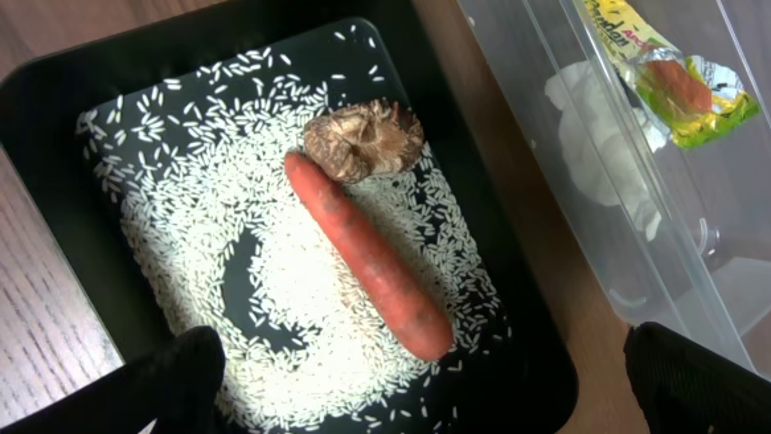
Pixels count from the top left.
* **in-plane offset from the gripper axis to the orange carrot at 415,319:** Left: 0.2 inches; down: 3.3 inches.
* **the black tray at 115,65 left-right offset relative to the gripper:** Left: 5.6 inches.
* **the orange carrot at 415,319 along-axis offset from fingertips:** 4.0 inches.
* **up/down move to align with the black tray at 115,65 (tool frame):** Up: 1.6 inches.
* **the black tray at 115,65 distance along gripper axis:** 5.1 inches.
